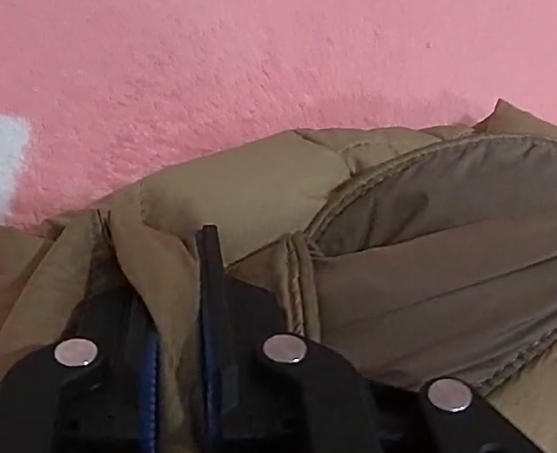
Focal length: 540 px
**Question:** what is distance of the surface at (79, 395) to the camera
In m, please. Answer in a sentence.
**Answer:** Its depth is about 0.074 m.

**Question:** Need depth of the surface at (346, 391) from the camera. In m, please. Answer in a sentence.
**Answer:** That's 0.076 m.

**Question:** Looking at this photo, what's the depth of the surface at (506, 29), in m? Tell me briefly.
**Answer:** Looks like 0.249 m.

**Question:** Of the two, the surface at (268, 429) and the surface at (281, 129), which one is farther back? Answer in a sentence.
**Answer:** The more distant is the surface at (281, 129).

